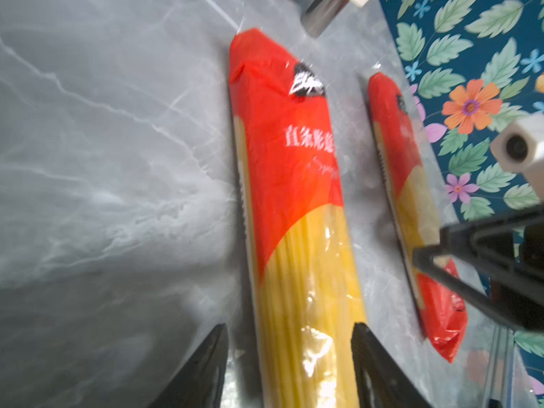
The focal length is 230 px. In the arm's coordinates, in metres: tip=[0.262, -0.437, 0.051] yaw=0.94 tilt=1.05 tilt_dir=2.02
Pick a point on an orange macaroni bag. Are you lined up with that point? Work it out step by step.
Orange macaroni bag: pixel (440, 305)
Where the gripper would land if lowered vertically: (272, 336)
Offset right in the picture ≈ 0.199 m
Offset up in the picture ≈ 0.013 m
Picture right, in the arm's axes = (cos(yaw), sin(yaw)) = (cos(0.94), sin(0.94)) = (0.590, 0.808)
Picture up, in the arm's axes = (-sin(yaw), cos(yaw)) = (-0.808, 0.590)
Move = offset right · picture right + offset up · picture up = 0.199 · (0.590, 0.808) + 0.013 · (-0.808, 0.590) = (0.107, 0.168) m
Goal = tip + move = (0.262, -0.437) + (0.107, 0.168) = (0.369, -0.269) m
Length of the move = √(0.107² + 0.168²) = 0.199 m
Lined up (within 0.02 m)? 0.199 ≥ 0.02, so no
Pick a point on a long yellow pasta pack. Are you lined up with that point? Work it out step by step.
Long yellow pasta pack: pixel (309, 308)
Where the gripper would land if lowered vertically: (272, 336)
Offset right in the picture ≈ 0.013 m
Offset up in the picture ≈ 0.011 m
Picture right, in the arm's axes = (cos(yaw), sin(yaw)) = (cos(0.94), sin(0.94)) = (0.590, 0.808)
Picture up, in the arm's axes = (-sin(yaw), cos(yaw)) = (-0.808, 0.590)
Move = offset right · picture right + offset up · picture up = 0.013 · (0.590, 0.808) + 0.011 · (-0.808, 0.590) = (-0.001, 0.017) m
Goal = tip + move = (0.262, -0.437) + (-0.001, 0.017) = (0.261, -0.420) m
Length of the move = √((-0.001)² + 0.017²) = 0.017 m
Lined up (within 0.02 m)? 0.017 < 0.02, so yes
